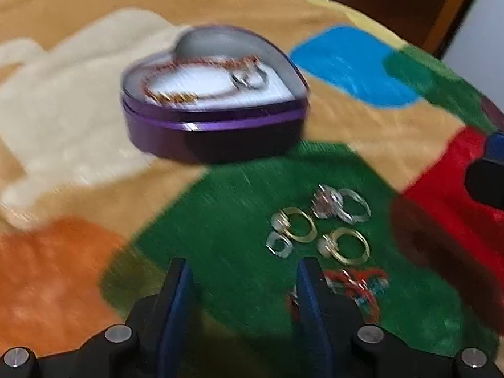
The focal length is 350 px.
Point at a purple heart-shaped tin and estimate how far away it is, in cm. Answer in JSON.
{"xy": [214, 109], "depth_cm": 16.2}
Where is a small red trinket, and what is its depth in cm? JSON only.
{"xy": [360, 286], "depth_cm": 14.8}
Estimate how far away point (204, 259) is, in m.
0.151
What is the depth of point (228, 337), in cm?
12.9
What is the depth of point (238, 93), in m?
0.191
